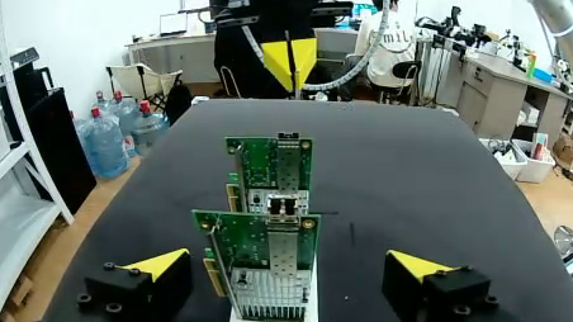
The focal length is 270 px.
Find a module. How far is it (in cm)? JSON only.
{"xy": [261, 252], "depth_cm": 14.4}
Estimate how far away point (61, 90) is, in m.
1.10
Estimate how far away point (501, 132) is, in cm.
156.0
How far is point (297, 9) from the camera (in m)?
0.23
